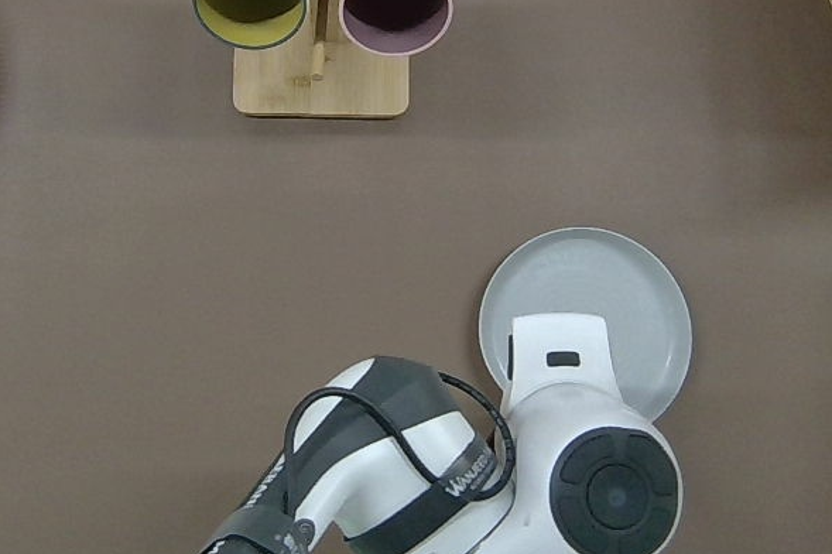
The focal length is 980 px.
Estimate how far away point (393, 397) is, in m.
0.538
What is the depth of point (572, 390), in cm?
61.5
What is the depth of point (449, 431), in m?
0.550
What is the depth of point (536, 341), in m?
0.652
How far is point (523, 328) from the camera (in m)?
0.657
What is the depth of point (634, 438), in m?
0.506
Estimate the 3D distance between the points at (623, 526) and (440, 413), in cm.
11.4
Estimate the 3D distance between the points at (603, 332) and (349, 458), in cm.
22.1
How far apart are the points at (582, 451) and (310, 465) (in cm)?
14.1
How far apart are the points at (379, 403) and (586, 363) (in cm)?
17.7
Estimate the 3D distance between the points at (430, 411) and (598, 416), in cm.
9.2
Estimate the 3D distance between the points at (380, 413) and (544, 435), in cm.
8.9
